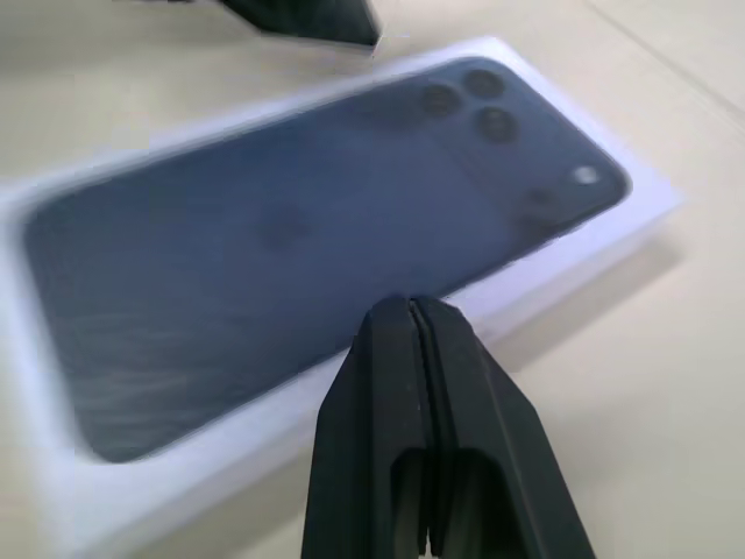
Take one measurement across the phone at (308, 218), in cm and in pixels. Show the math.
Physical span: about 14.8 cm
Endpoints: (56, 350), (540, 97)
Span in the image = sqrt((540 - 56)^2 + (350 - 97)^2) = 546 px
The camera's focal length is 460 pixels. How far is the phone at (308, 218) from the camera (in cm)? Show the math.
Depth = focal length * physical span / span in the image = 460 * 14.8 / 546 = 12.5 cm
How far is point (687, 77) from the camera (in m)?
0.204
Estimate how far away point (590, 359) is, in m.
0.127
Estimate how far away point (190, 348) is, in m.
0.093
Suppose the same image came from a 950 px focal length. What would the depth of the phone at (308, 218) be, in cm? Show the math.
Depth = focal length * physical span / span in the image = 950 * 14.8 / 546 = 25.8 cm
